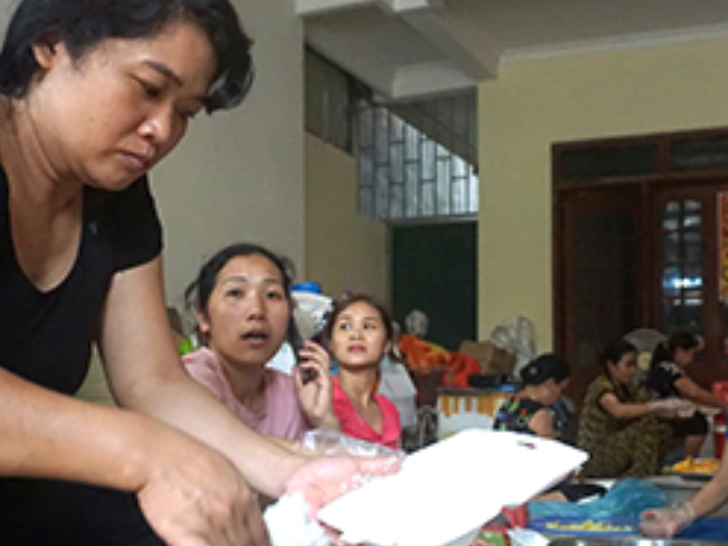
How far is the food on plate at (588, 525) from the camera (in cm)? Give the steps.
Edge pixels: (543, 525), (633, 526)
Actual span ≈ 27.2 cm
Apparent span = √((633 - 543)² + (526 - 525)²) = 90 px
Focal length ≈ 950 px
Depth = focal length × actual span / apparent span = 950 × 27.2 / 90 = 287.1 cm
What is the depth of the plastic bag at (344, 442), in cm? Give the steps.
Edge pixels: (298, 439), (402, 454)
Actual span ≈ 20.0 cm
Apparent span = √((402 - 298)² + (454 - 439)²) = 105 px
Depth = focal length × actual span / apparent span = 950 × 20.0 / 105 = 181.0 cm
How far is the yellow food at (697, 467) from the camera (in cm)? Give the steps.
Edge pixels: (670, 467), (718, 467)
Actual span ≈ 23.0 cm
Apparent span = 718 - 670 = 48 px
Depth = focal length × actual span / apparent span = 950 × 23.0 / 48 = 455.2 cm
